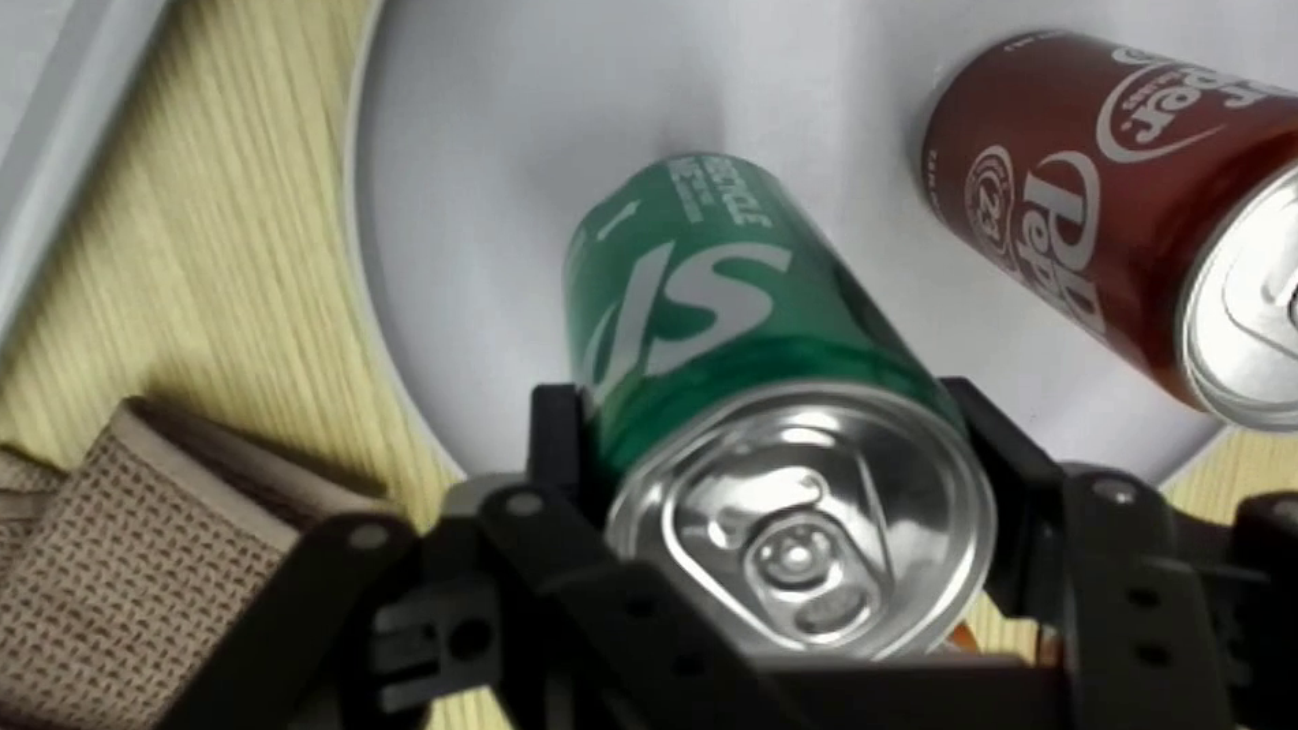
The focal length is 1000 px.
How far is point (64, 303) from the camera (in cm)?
26.7
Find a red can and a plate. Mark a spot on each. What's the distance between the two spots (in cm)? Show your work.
Red can: pixel (1200, 202), depth ≈ 16.5 cm
Plate: pixel (654, 2), depth ≈ 23.9 cm
Gap across the image ≈ 10.2 cm
Depth gap = 23.9 - 16.5 = 7.4 cm
Distance = sqrt(gap across the image^2 + depth gap^2) = sqrt(10.2^2 + 7.4^2) = 12.6 cm
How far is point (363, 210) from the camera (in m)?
0.25
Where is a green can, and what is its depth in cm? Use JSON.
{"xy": [782, 452], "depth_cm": 13.5}
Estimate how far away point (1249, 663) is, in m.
0.12
